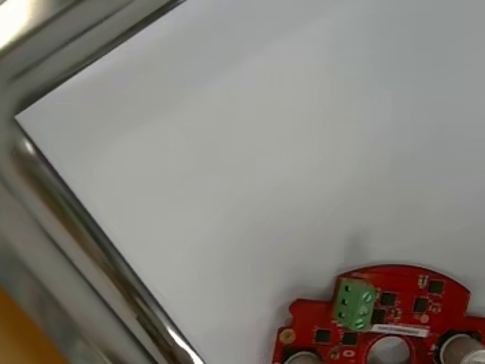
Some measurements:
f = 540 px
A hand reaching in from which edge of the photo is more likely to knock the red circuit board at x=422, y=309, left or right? Right.
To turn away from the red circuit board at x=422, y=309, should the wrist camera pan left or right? Left.
